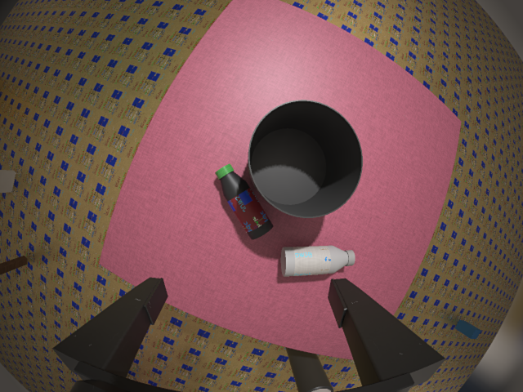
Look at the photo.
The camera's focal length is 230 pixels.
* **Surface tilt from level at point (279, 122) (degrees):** 86
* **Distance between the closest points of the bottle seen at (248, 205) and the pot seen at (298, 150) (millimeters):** 8
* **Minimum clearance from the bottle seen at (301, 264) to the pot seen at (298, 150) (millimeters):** 68
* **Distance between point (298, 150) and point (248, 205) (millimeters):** 136
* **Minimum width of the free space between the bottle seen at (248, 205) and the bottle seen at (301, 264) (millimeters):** 42
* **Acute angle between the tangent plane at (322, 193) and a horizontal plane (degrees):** 85
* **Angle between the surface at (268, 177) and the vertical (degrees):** 90
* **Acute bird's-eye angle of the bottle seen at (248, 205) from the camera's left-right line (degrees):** 59
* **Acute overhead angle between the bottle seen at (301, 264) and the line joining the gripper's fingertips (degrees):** 2
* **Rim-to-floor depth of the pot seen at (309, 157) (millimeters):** 123
